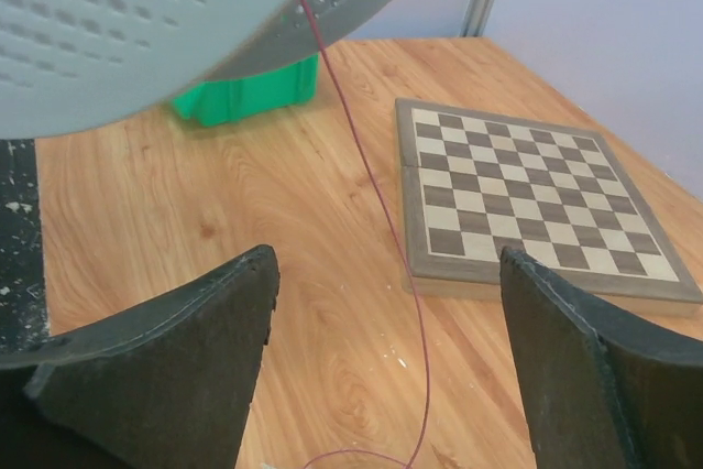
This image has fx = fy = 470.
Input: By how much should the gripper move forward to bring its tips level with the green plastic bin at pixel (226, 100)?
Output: 31.6 centimeters
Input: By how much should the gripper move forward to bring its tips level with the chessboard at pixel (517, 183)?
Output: 26.3 centimeters
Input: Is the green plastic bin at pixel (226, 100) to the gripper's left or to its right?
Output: Left
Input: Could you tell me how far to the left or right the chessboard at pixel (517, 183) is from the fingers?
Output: Right 12.4 centimeters
